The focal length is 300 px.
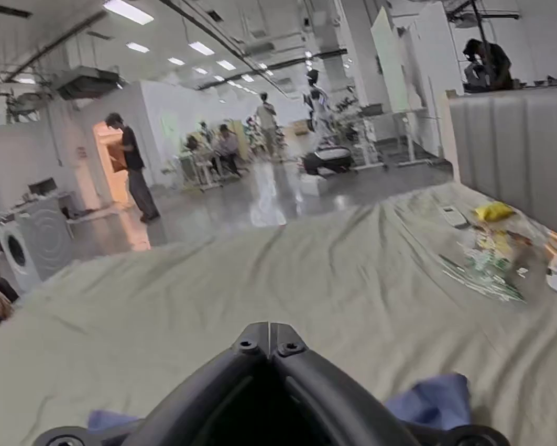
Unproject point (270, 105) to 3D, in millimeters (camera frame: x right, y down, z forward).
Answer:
(-191, -2970, 7106)

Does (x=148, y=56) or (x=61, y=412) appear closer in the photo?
(x=61, y=412)

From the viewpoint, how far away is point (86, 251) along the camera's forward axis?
3.494 meters

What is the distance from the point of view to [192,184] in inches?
254.12

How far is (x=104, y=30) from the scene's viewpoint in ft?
18.949

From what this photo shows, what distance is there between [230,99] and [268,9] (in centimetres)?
293.0

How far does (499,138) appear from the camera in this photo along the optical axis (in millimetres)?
711

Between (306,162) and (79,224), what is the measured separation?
543.2cm

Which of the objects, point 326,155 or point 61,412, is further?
point 326,155

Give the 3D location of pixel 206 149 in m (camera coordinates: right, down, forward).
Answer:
(-1.555, -1.588, 6.169)

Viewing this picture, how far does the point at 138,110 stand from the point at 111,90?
1102 mm

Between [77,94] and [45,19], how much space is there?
7.101 ft

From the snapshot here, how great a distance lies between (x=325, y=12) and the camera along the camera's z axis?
6.353 m

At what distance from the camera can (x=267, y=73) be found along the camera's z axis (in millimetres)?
7226

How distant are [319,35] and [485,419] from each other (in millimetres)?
8345

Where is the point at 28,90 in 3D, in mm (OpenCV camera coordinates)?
(-6365, -3230, 5237)

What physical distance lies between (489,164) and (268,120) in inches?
266.65

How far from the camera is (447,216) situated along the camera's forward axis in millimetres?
830

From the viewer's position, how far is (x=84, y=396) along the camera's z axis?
0.446 meters

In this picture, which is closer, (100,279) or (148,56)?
(100,279)

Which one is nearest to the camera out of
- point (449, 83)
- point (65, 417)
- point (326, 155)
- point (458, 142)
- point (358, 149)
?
point (65, 417)

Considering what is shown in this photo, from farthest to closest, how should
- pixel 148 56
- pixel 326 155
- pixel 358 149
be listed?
pixel 148 56 > pixel 358 149 > pixel 326 155

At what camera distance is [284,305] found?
65.9 centimetres
